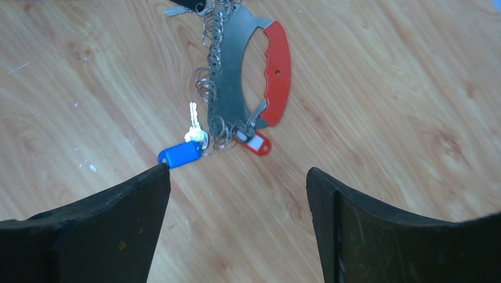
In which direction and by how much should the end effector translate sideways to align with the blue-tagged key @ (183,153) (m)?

0.064 m to the left

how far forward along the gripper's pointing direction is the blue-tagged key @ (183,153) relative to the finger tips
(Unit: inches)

about 3.2 in

